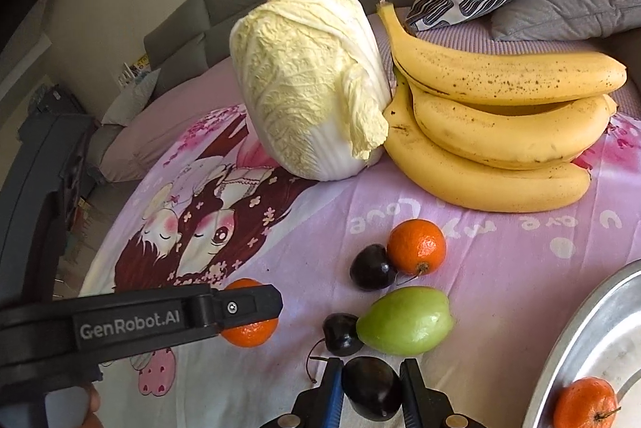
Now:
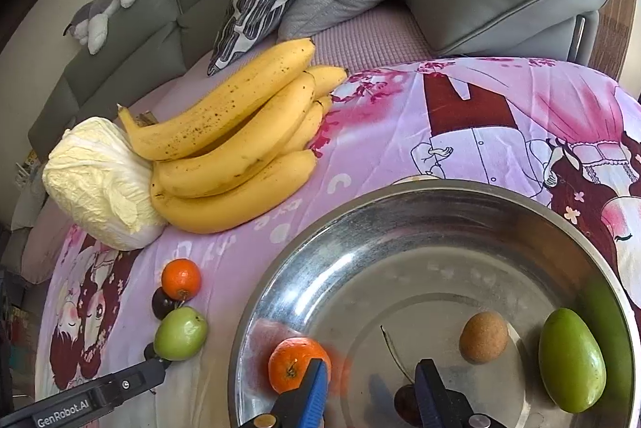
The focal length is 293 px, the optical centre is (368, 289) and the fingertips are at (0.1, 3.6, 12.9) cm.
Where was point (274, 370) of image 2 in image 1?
[581, 409]
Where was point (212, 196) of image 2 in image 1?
[484, 165]
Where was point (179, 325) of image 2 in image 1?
[428, 314]
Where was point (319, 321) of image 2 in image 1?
[597, 360]
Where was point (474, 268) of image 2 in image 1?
out of view
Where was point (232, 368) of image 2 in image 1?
[538, 393]
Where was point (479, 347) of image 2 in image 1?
out of view
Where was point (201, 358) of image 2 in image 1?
[430, 359]
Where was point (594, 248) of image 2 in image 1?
out of view
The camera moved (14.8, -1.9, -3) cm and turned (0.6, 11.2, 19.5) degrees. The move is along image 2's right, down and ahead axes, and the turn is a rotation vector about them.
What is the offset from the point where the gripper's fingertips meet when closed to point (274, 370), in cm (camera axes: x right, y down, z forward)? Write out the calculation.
Match in image 1: (581, 409)
Lens distortion: too large to triangulate
Estimated depth ≈ 15.4 cm
Right of the camera ≈ -5.3 cm
Down from the camera ≈ 4.5 cm
Offset = (right, down, depth) − fingertips = (-5.3, 4.5, 15.4) − (0.1, 3.6, 12.9) = (-5.4, 0.9, 2.5) cm
Would the fingertips close on that exact spot? no
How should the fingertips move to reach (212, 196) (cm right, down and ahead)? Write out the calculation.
Match in image 1: (484, 165)
Lens distortion: too large to triangulate
Estimated depth ≈ 22.0 cm
Right of the camera ≈ -13.5 cm
Down from the camera ≈ -8.1 cm
Offset = (right, down, depth) − fingertips = (-13.5, -8.1, 22.0) − (0.1, 3.6, 12.9) = (-13.6, -11.7, 9.1) cm
Would the fingertips close on that exact spot? no
